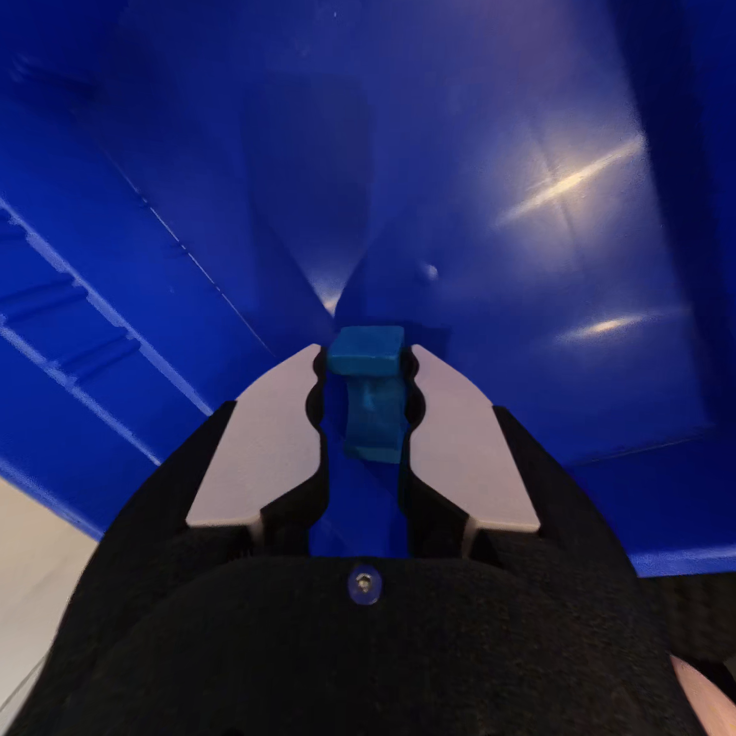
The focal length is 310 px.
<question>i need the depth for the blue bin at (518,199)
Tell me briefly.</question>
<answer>Somewhere near 11.2 cm.</answer>
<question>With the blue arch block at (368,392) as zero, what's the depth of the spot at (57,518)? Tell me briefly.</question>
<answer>Roughly 159.6 cm farther from the camera.</answer>
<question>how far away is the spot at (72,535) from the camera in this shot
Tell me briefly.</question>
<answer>Estimated at 177.0 cm.</answer>
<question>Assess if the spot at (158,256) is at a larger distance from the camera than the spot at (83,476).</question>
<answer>yes</answer>
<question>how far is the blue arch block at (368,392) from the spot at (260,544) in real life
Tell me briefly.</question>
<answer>approx 8.8 cm</answer>
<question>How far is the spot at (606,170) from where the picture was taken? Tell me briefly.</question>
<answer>Looks like 10.3 cm.</answer>
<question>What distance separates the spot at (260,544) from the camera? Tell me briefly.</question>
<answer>About 6.5 cm.</answer>
